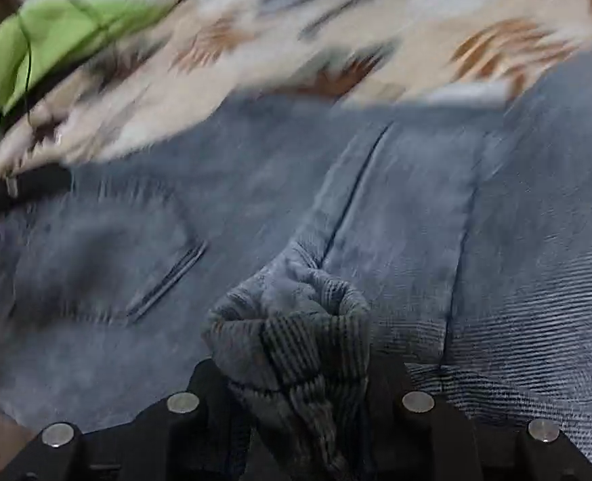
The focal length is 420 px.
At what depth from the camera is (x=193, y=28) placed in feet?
1.701

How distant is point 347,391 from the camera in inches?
3.88

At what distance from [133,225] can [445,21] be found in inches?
11.50

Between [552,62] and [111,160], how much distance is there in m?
0.321

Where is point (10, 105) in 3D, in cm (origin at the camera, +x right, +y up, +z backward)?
(-49.2, 22.4, -56.6)

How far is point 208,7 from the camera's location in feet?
1.760

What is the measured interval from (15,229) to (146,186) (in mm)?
132

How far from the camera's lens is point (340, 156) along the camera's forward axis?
0.691 ft

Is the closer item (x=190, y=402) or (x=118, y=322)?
(x=190, y=402)

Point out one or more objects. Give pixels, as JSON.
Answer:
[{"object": "pants", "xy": [293, 333]}]

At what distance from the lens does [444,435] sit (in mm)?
72

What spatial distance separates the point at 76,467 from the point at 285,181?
18.4 cm

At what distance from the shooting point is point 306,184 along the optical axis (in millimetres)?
219

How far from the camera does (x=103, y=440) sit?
0.072 metres

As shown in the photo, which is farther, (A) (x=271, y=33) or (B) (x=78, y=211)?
(A) (x=271, y=33)

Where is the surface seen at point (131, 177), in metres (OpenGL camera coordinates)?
(-0.113, 0.042, -0.268)

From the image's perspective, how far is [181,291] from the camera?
0.667 ft

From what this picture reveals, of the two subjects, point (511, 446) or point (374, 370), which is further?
point (374, 370)
